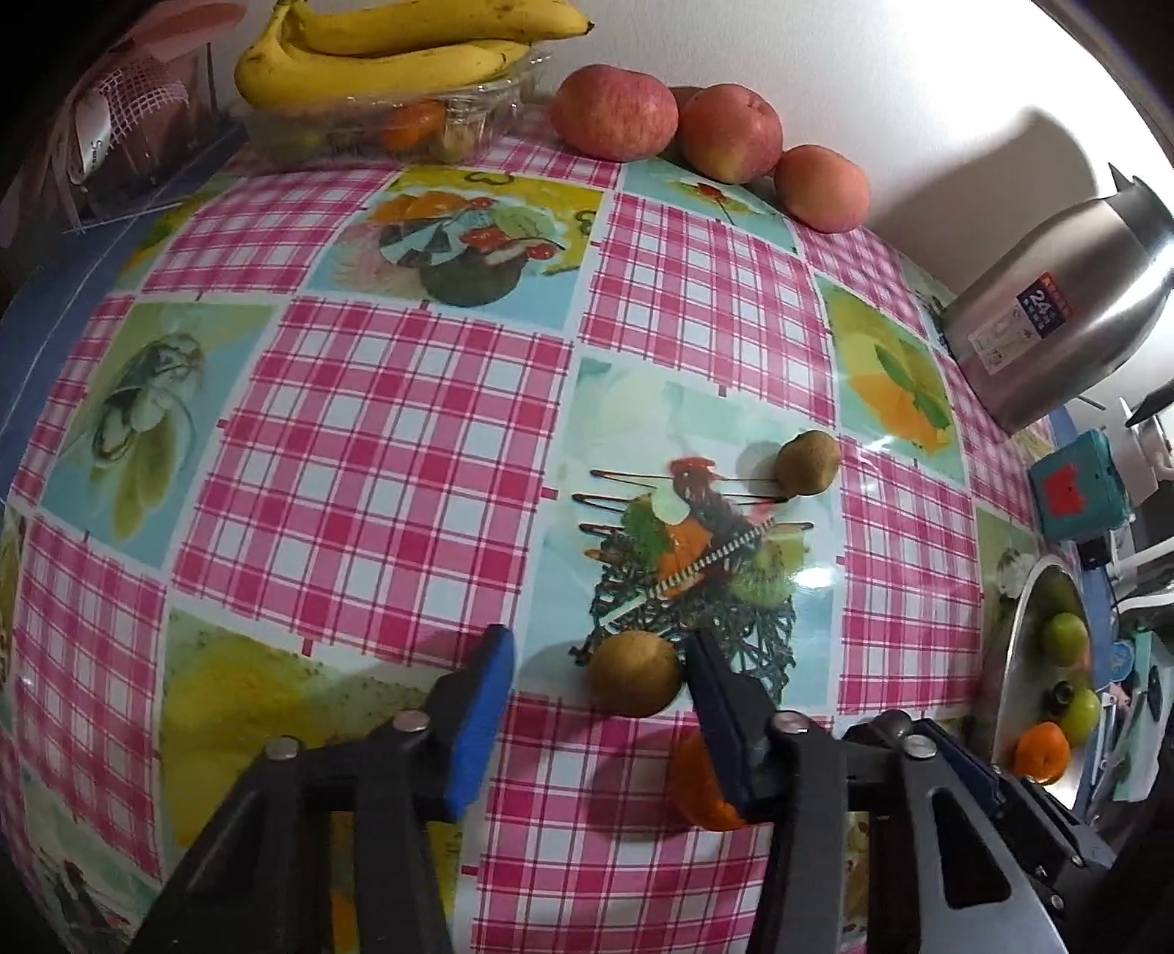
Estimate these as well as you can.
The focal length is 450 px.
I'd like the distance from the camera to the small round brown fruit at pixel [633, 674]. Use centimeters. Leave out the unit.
11.7
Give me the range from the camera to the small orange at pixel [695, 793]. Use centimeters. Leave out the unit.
10.8
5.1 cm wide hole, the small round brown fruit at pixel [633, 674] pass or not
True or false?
True.
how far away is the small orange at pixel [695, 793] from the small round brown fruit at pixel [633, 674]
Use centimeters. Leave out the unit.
4.1
